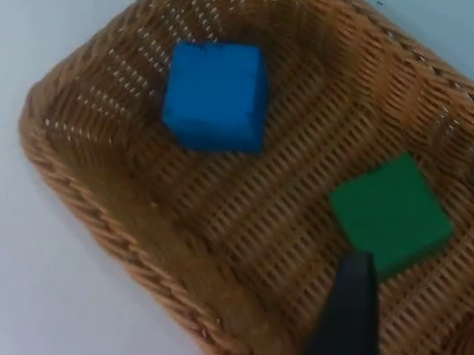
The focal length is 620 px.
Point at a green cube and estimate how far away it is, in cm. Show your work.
Position in the image: (388, 212)
Endpoints: (367, 174), (417, 261)
Size in the image = sqrt((417 - 367)**2 + (261 - 174)**2) = 100 px
Physical size ~ 5.3 cm
Distance from the camera = focal length * physical size / size in the image = 620 * 5.3 / 100 = 32.9 cm
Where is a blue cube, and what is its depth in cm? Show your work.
Position in the image: (216, 93)
Endpoints: (166, 93), (265, 101)
Size in the image = sqrt((265 - 166)**2 + (101 - 93)**2) = 99 px
Physical size ~ 5.9 cm
Distance from the camera = focal length * physical size / size in the image = 620 * 5.9 / 99 = 36.9 cm
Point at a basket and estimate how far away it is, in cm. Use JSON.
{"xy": [232, 238], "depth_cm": 37.0}
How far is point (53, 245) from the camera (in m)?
0.39
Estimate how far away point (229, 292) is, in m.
0.34
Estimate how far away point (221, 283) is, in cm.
34.6
